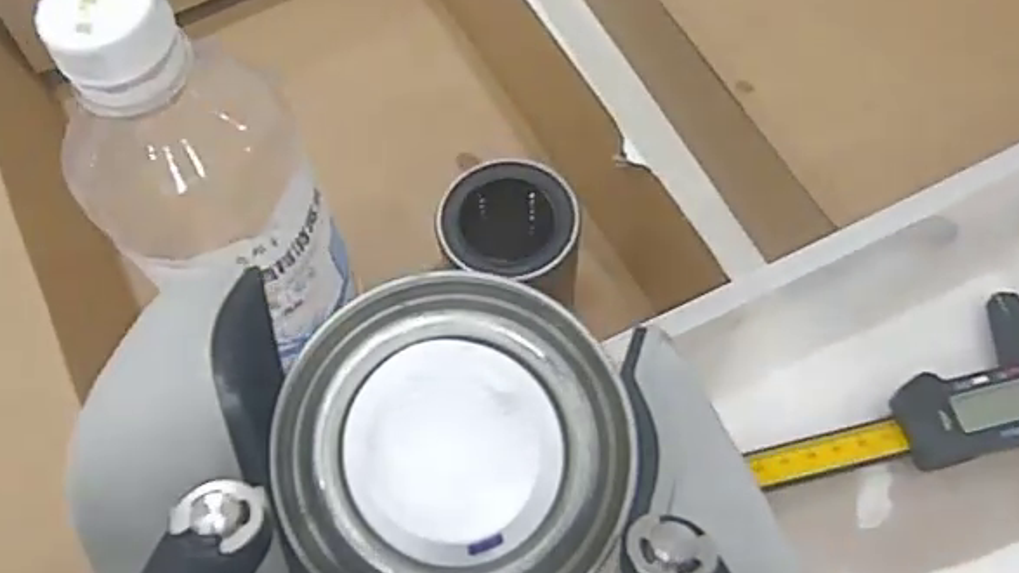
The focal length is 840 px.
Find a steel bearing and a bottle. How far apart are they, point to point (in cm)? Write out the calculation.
Steel bearing: pixel (306, 454), depth ~ 10.7 cm
Bottle: pixel (191, 150), depth ~ 22.1 cm
Offset in the image plane ~ 8.3 cm
Depth offset = 22.1 - 10.7 = 11.4 cm
Distance = sqrt(offset in the image plane**2 + depth offset**2) = sqrt(8.3**2 + 11.4**2) = 14.1 cm
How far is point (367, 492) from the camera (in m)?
0.105
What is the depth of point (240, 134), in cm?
22.8
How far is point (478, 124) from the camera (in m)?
0.391
